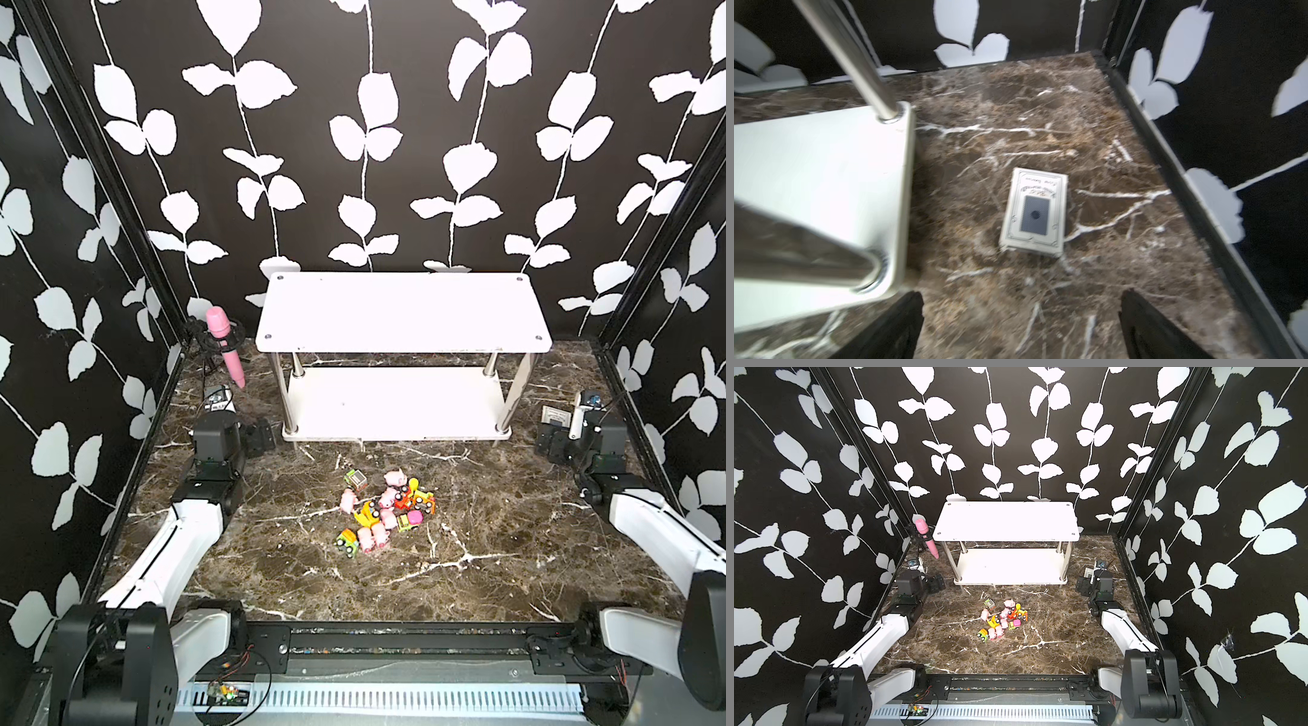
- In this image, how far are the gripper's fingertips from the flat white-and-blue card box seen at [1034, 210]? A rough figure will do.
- 13 cm
